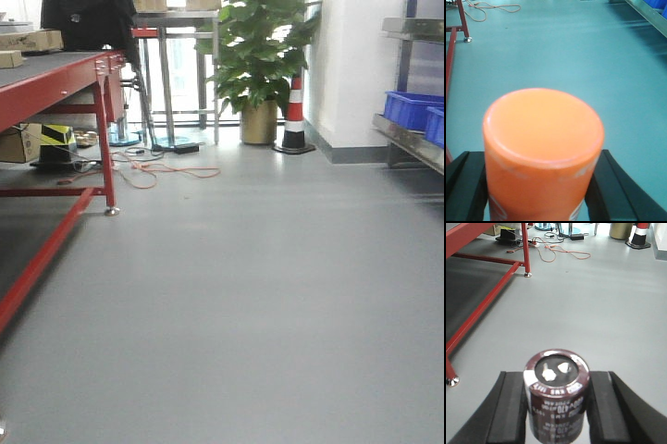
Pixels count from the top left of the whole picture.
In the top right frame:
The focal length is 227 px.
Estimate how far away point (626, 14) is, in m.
2.516
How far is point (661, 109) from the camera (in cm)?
155.2
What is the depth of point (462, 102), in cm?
152.3
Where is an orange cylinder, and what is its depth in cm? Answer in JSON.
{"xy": [544, 133], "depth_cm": 9.2}
